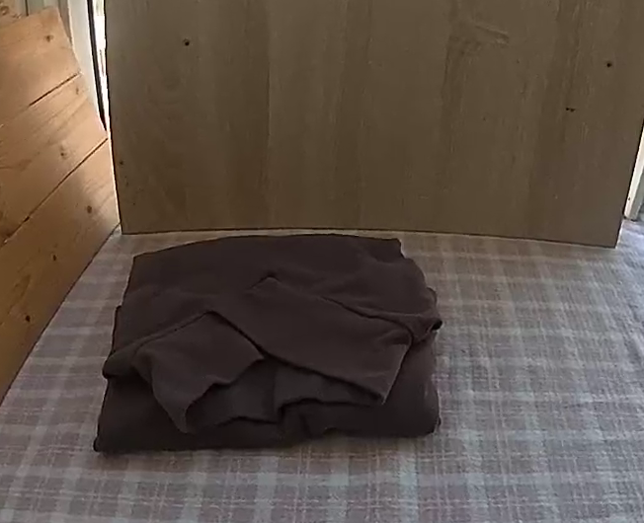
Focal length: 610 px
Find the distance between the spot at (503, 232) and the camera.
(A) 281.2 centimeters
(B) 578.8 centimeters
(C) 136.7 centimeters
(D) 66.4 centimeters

D

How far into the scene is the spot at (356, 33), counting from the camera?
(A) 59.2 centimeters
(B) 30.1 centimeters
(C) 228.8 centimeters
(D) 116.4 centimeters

A

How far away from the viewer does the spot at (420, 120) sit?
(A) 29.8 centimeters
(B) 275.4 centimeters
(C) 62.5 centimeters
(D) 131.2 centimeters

C

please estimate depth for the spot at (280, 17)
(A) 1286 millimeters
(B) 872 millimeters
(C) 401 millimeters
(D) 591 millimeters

D

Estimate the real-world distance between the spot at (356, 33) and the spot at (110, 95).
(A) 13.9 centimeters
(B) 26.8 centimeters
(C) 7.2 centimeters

B

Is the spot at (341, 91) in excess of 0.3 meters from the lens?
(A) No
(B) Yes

B

